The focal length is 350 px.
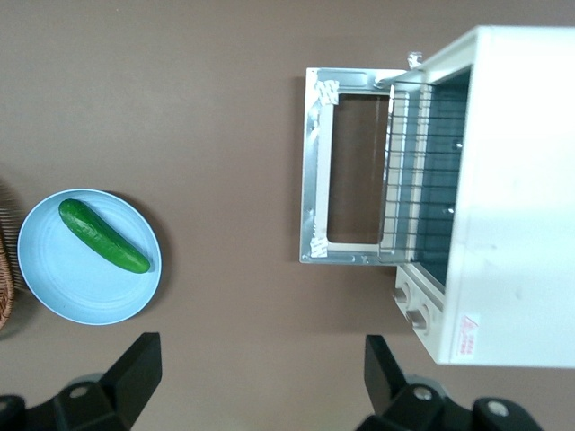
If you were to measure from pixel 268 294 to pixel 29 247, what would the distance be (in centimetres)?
39.8

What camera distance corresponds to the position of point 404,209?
520 millimetres

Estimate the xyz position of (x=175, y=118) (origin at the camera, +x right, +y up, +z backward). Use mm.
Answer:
(-180, 153, -537)

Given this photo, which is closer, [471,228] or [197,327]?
[471,228]

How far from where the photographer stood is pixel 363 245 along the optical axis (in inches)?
21.66

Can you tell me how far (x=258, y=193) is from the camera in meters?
0.564

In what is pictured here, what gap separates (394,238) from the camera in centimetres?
52.7

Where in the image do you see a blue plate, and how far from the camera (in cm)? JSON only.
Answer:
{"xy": [54, 279], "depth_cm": 57.6}

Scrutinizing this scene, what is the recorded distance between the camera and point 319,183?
529 mm

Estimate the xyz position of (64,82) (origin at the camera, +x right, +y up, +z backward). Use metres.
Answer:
(-0.348, 0.205, -0.524)

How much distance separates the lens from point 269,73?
529mm

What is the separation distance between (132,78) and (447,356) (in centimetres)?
57.6

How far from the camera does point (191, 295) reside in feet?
1.946

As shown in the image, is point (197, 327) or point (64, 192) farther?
point (197, 327)

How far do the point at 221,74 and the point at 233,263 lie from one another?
0.302m

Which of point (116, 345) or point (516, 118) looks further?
point (116, 345)

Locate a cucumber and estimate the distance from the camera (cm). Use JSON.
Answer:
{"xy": [103, 236], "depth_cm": 53.0}

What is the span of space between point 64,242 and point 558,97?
694 mm

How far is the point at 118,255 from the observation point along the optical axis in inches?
21.12
